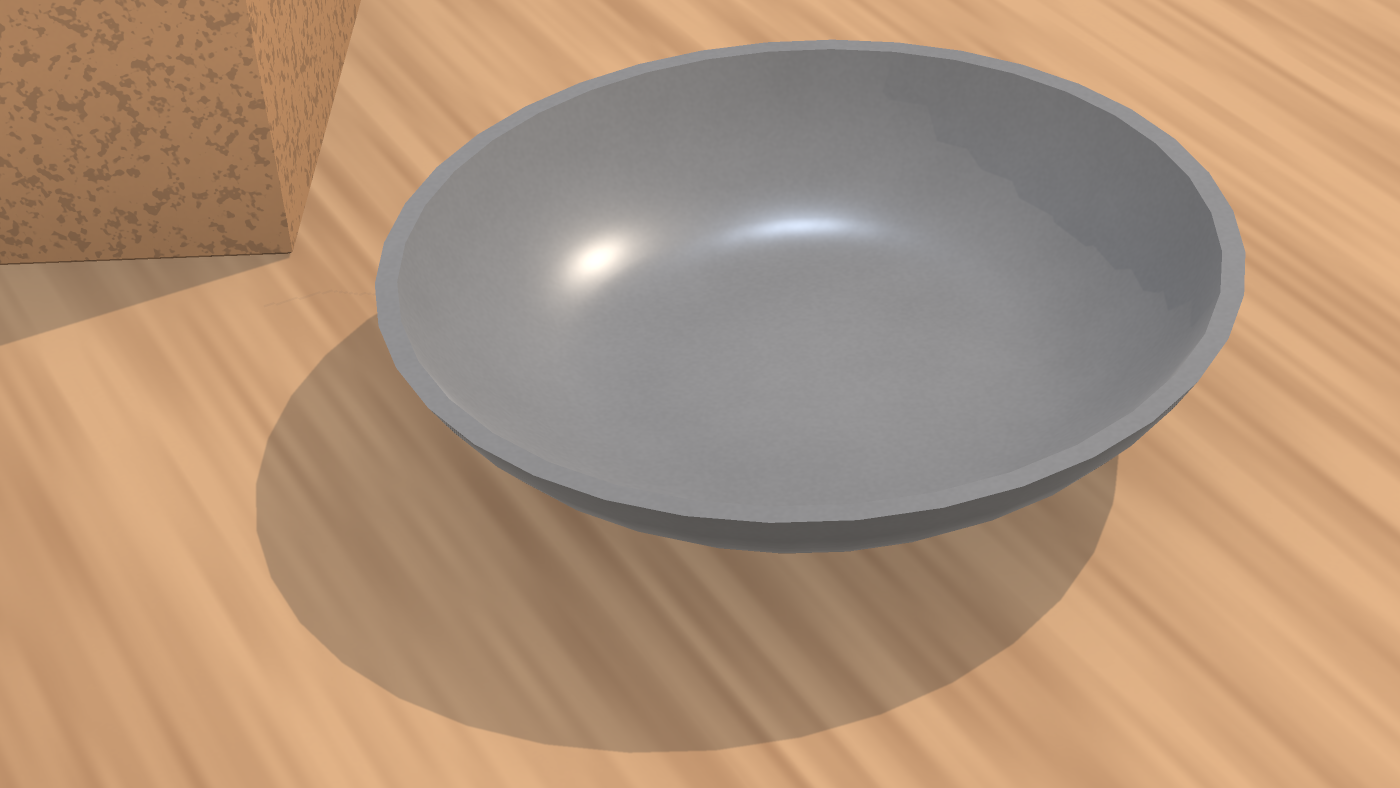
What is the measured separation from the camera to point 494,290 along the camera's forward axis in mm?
345

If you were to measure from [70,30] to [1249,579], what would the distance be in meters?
0.185

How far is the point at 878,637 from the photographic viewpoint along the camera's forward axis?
0.301 m

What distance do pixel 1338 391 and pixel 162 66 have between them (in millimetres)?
176

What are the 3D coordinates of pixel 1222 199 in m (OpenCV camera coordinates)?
(0.071, -0.026, 0.330)

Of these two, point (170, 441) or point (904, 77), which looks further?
point (904, 77)

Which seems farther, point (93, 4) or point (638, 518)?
point (93, 4)

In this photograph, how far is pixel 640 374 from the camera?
0.342 m

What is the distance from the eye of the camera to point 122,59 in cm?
35.8

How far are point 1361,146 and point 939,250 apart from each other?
77mm

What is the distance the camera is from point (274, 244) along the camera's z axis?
377 millimetres

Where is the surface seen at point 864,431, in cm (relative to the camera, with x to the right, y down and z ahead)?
(2.2, 0.5, 32.8)

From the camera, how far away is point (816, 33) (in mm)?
427

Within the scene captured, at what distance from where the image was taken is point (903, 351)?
13.48 inches

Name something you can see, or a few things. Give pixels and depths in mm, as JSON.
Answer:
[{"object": "bowl", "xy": [810, 291], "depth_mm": 356}]

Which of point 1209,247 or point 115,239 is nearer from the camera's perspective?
point 1209,247

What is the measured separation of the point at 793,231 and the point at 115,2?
105mm

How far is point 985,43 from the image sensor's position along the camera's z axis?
421 millimetres
